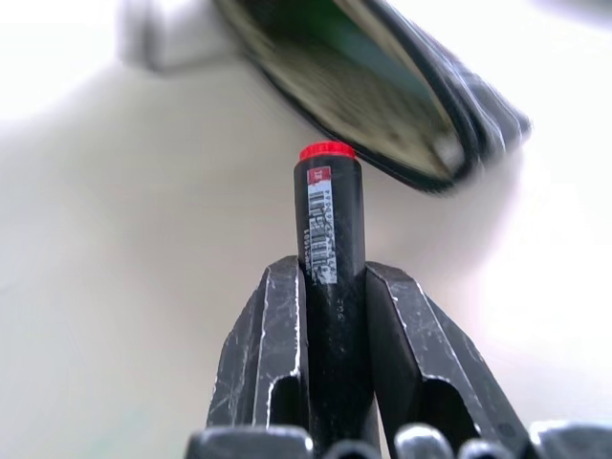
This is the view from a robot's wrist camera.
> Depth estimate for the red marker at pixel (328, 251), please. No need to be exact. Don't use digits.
eighty-six millimetres
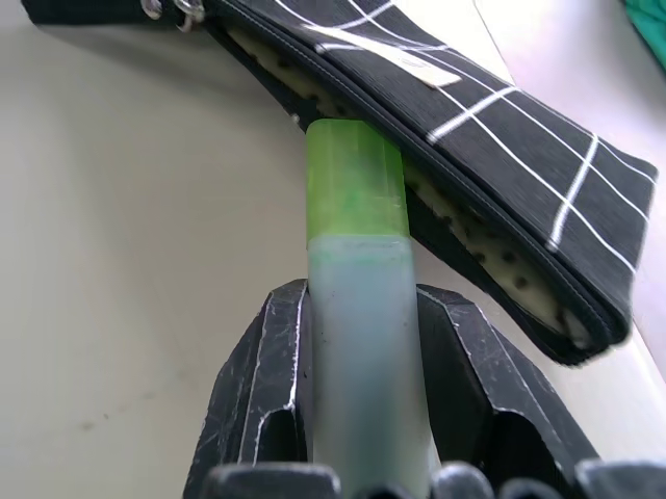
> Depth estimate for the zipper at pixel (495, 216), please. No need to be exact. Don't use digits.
eighty-five millimetres
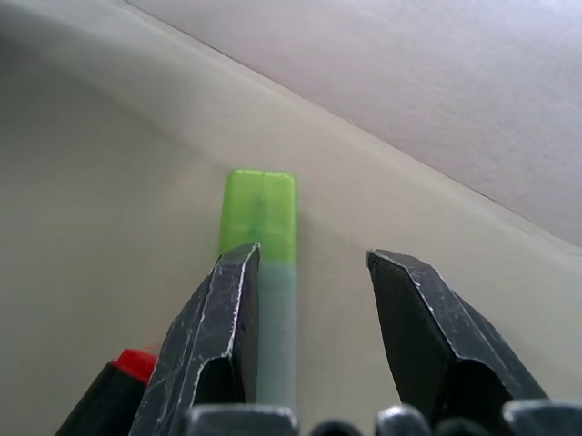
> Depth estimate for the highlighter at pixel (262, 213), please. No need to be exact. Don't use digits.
one hundred twenty-one millimetres
